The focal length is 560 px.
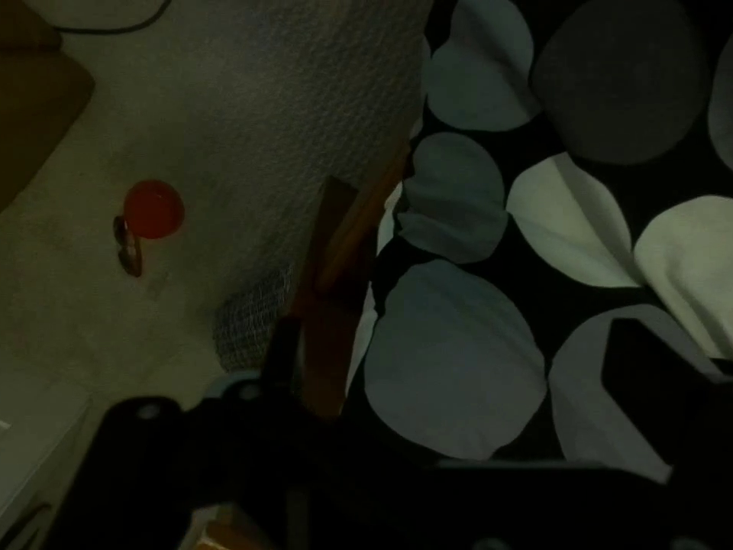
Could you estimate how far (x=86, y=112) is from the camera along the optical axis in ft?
3.52

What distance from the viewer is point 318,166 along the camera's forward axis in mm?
1094

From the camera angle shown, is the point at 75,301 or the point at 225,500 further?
the point at 75,301

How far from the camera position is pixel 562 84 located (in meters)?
0.33

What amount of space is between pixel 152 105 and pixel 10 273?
51.5cm

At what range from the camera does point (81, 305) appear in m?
1.23

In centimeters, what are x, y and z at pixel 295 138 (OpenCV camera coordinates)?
(-13.8, -26.3, 107.7)

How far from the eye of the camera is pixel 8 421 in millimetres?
1189

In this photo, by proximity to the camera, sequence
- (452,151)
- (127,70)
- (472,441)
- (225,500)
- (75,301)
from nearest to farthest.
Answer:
(225,500) → (472,441) → (452,151) → (127,70) → (75,301)

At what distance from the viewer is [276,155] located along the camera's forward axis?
109.0 cm

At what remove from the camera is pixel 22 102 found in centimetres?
81.3

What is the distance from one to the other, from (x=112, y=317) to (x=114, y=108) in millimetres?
459

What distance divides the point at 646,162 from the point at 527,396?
14.4cm

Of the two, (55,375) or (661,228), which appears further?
(55,375)

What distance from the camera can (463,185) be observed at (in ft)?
1.16

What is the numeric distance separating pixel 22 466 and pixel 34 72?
0.79 metres

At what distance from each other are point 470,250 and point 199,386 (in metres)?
1.09

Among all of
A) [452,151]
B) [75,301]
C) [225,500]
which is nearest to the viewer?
[225,500]

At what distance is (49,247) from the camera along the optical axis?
1.18 metres

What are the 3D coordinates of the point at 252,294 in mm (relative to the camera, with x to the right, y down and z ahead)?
(-216, 37, 1049)

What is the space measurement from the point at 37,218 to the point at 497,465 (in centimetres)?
129.1

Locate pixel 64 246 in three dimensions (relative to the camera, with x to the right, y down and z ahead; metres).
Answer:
(-0.649, -0.061, 1.182)

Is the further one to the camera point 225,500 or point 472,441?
point 472,441
